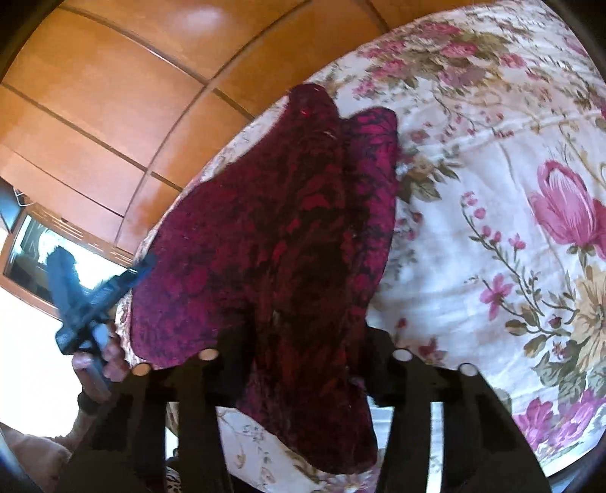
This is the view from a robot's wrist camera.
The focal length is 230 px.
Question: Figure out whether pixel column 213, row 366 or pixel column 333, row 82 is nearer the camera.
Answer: pixel column 213, row 366

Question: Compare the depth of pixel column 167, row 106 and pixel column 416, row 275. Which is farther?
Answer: pixel column 167, row 106

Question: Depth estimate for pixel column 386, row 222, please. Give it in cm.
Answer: 12.7 cm

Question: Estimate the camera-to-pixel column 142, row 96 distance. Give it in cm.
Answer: 37.0 cm

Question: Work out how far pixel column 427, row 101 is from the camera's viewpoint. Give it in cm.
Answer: 16.2 cm

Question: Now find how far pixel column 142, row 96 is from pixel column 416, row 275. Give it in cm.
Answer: 65.8 cm

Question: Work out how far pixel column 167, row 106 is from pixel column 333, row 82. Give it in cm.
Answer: 41.5 cm

